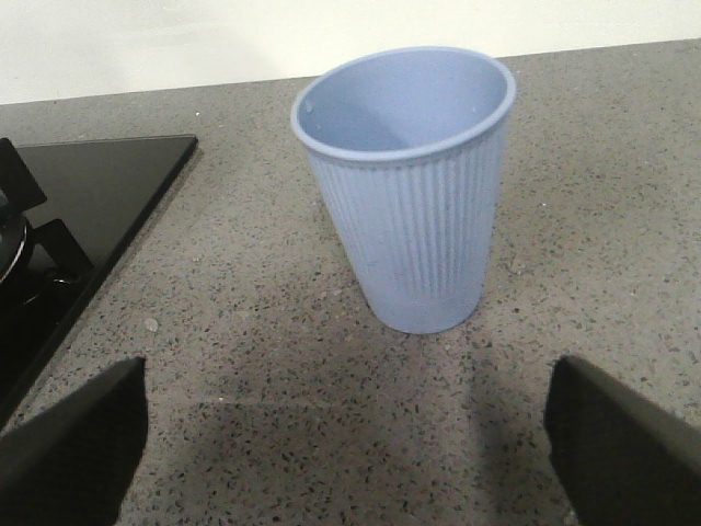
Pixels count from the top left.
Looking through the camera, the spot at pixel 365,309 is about 27 centimetres away.
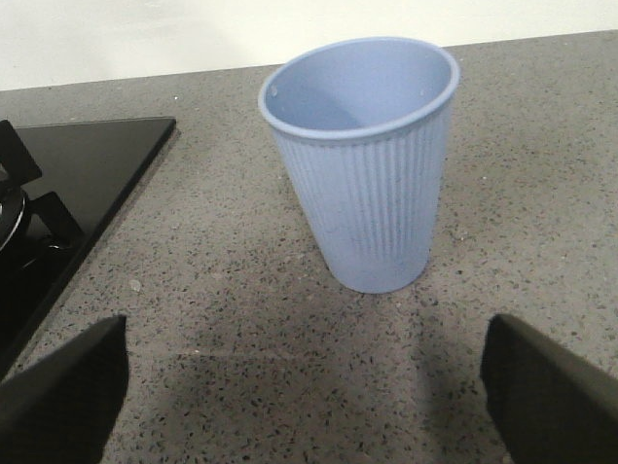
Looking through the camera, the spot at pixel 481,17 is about 42 centimetres away.
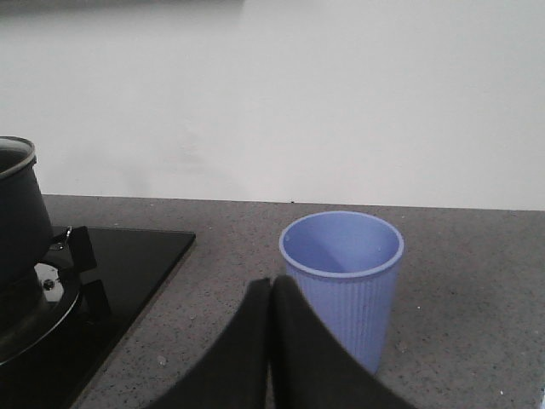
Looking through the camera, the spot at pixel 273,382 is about 10 centimetres away.
